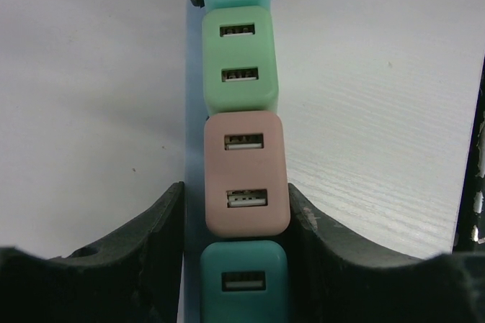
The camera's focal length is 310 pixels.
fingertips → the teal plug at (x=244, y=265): 6 cm
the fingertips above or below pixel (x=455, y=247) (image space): above
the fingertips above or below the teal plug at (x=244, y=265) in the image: above
